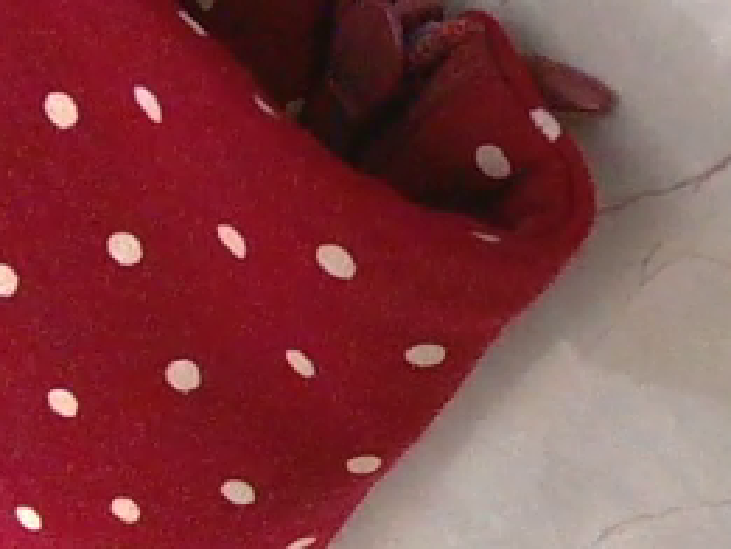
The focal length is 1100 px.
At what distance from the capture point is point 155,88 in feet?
0.28

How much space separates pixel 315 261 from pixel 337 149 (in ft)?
0.05

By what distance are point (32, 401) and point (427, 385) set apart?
0.04m

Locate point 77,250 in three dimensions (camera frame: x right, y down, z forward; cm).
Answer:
(-2.4, -0.2, 9.5)

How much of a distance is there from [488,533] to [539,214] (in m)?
0.05

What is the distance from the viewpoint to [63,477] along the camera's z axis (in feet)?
0.36

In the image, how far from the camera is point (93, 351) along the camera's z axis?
0.325 ft

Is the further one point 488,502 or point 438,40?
point 488,502

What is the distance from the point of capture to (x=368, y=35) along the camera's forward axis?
0.290ft

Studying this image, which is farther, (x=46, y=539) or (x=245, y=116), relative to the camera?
(x=46, y=539)

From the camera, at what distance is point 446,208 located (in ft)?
0.29

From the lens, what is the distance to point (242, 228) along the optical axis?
85mm

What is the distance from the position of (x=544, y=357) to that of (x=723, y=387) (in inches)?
0.70

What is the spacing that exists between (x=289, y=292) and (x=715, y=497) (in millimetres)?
41

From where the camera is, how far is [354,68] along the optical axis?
0.09 metres

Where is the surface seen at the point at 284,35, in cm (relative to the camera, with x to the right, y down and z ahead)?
(-0.7, -2.1, 9.7)

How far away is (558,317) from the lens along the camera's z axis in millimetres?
98

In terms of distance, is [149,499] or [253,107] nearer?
[253,107]

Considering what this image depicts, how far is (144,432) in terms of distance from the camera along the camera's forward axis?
0.332 ft

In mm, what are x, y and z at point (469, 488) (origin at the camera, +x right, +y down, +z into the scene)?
(11, 22, 115)

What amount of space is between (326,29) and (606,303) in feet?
0.11
